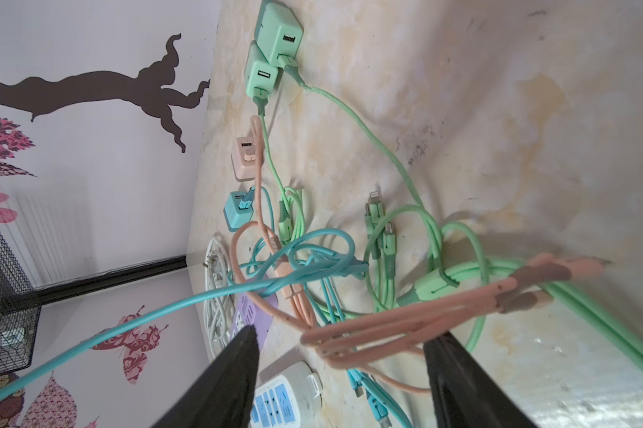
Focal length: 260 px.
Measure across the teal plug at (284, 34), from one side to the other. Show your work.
Physical size ≈ 4.8 cm
Edge pixels: (255, 27), (301, 39)
Apparent size = √((301 − 255)² + (39 − 27)²) = 48 px
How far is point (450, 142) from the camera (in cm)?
14.7
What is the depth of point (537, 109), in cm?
11.6
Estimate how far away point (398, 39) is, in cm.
16.8
